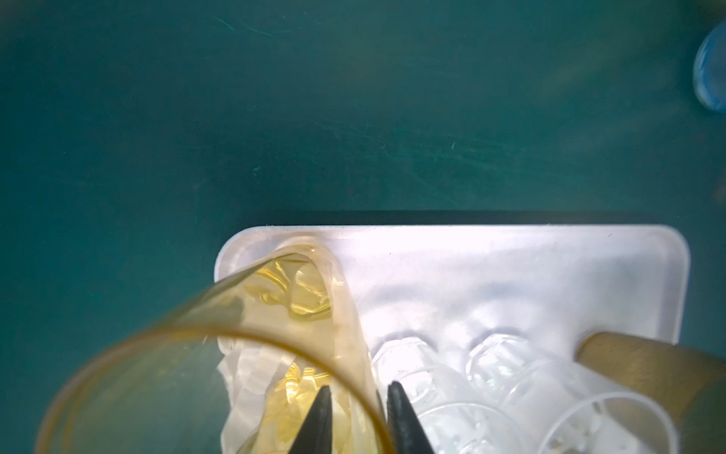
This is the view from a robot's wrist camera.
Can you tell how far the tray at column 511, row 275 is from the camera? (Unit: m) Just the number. 0.209
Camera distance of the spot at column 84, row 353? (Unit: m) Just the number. 0.187
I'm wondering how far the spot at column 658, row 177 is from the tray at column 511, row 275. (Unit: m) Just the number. 0.149
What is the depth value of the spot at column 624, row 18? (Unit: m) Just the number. 0.195
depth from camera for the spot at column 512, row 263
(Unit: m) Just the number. 0.208
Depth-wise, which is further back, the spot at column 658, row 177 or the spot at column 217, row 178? spot at column 658, row 177
